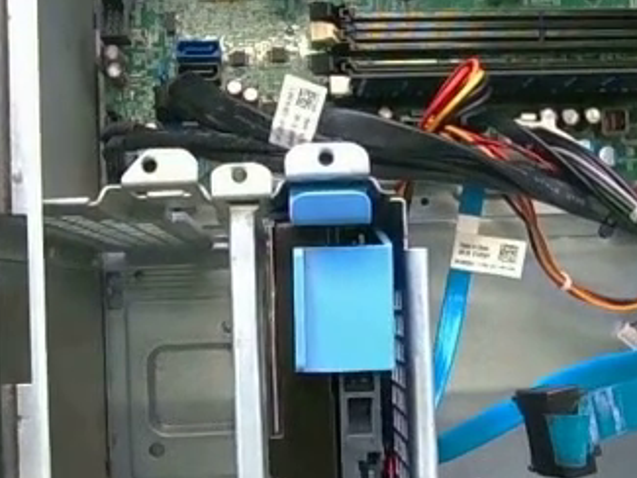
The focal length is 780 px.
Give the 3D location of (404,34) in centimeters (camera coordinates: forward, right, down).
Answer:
(30.0, 3.3, -7.8)

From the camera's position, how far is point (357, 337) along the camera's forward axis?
0.523ft

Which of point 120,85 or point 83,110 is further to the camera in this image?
point 120,85

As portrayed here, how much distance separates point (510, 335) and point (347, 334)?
0.18 metres

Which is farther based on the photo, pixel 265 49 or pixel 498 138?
pixel 265 49

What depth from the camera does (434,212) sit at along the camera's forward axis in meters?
0.31

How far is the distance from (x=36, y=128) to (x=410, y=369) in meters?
0.09

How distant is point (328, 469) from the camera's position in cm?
16.3

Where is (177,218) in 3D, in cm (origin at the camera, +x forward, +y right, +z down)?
(20.2, -3.6, -0.5)

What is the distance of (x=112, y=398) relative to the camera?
1.004 feet

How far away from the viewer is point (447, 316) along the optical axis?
0.26 m

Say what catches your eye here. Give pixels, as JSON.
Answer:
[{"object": "blue flat disk wire", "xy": [577, 416]}]

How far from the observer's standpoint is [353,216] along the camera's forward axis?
0.522 ft

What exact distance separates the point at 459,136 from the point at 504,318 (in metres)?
0.09

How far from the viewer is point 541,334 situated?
12.56 inches

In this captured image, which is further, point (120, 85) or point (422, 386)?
point (120, 85)

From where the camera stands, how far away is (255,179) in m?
0.16
